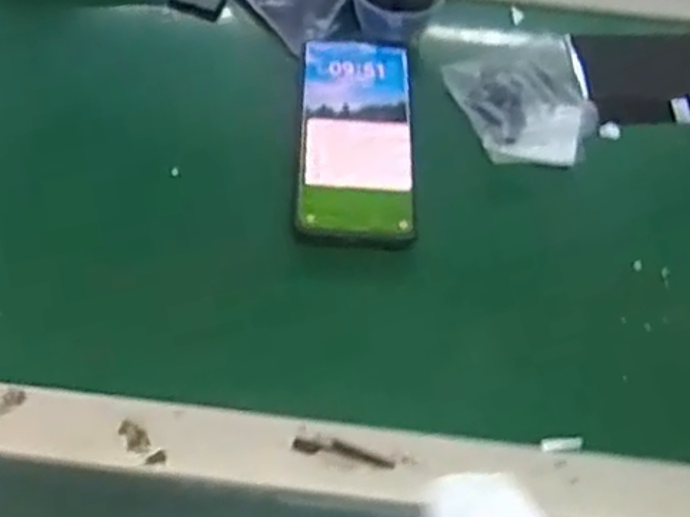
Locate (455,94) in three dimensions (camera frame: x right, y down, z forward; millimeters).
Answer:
(73, -109, 627)

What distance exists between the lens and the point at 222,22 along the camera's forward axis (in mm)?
660

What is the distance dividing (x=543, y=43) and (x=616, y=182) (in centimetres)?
11.1

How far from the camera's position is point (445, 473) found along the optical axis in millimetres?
490

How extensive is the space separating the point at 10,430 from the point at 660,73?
1.595ft

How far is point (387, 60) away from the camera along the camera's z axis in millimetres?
630

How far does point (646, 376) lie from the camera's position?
54.4 cm

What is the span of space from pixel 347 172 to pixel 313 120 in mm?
45

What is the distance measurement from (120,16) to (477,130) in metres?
0.268

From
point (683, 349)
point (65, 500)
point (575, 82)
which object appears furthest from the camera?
point (575, 82)

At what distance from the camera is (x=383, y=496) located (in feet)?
1.585

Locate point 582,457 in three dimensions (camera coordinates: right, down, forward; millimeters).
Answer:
(128, 108, 508)

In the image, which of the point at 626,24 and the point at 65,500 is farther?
the point at 626,24

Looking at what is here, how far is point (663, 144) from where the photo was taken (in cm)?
63.4

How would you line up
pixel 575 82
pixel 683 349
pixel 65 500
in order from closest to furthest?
pixel 65 500
pixel 683 349
pixel 575 82

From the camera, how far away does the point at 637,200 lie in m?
0.603

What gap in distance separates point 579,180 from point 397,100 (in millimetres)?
128

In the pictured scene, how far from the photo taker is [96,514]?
18.80 inches

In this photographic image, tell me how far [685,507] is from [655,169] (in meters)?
0.226

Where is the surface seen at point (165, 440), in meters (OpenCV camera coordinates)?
(-0.096, 0.097, 0.487)

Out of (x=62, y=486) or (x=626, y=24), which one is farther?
(x=626, y=24)

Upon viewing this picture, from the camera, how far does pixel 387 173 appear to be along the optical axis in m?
0.582

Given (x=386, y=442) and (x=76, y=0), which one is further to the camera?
(x=76, y=0)
